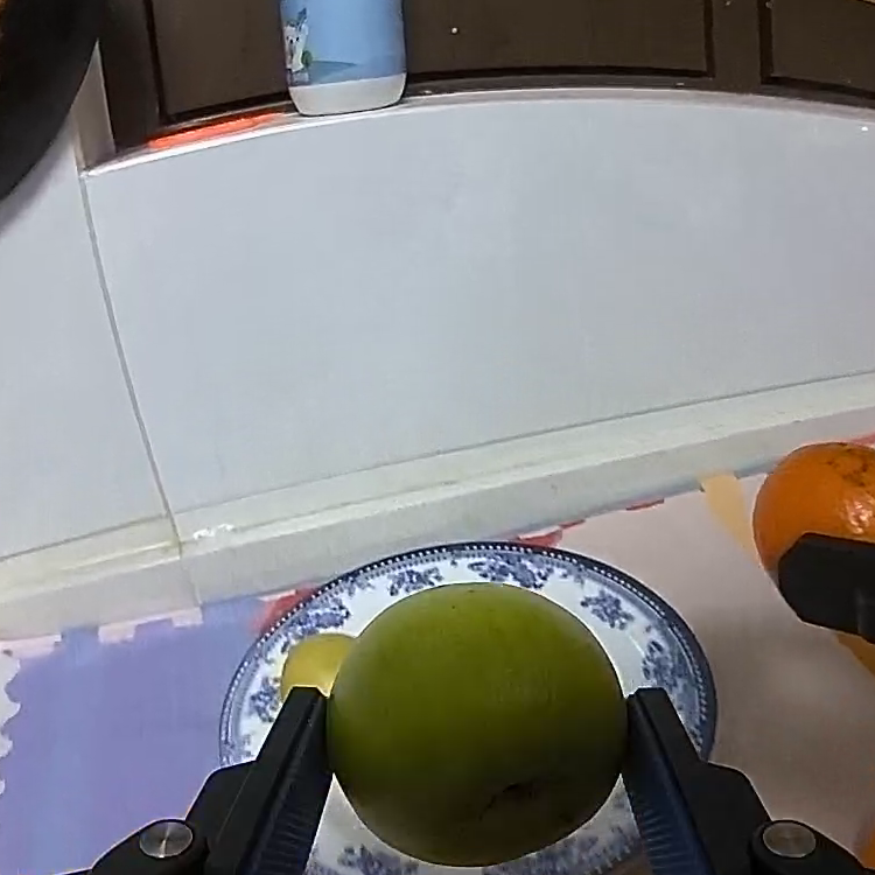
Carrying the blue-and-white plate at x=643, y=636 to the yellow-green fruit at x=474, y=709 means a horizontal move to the left in the frame.
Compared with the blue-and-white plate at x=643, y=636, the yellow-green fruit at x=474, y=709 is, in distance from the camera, closer.
